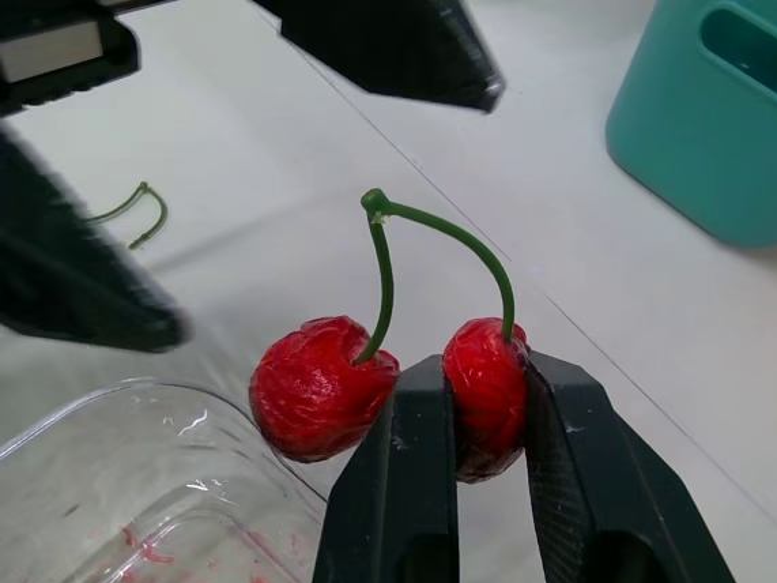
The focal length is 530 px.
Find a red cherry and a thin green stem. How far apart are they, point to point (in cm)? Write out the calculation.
Red cherry: pixel (316, 402), depth ≈ 8.8 cm
Thin green stem: pixel (376, 203), depth ≈ 9.7 cm
Gap in the image plane ≈ 3.6 cm
Depth gap = 9.7 - 8.8 = 0.9 cm
Total distance = √(gap in the image plane² + depth gap²) = √(3.6² + 0.9²) = 3.7 cm
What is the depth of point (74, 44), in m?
0.093
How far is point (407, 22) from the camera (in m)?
0.095
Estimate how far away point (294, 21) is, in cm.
10.8
